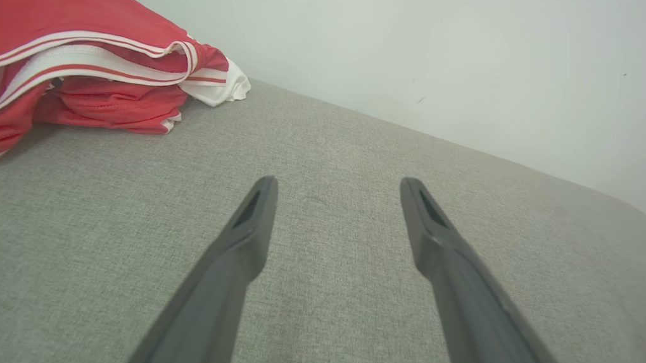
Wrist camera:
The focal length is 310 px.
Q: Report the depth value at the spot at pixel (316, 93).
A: 63.6 centimetres
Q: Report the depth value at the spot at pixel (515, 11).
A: 53.5 centimetres
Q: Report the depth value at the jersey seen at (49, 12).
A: 21.5 centimetres
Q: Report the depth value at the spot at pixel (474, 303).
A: 6.9 centimetres
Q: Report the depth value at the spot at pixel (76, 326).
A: 16.3 centimetres
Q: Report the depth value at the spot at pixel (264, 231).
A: 8.9 centimetres
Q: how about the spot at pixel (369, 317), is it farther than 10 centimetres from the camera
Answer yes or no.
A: yes
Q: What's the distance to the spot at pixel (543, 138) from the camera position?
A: 69.4 centimetres
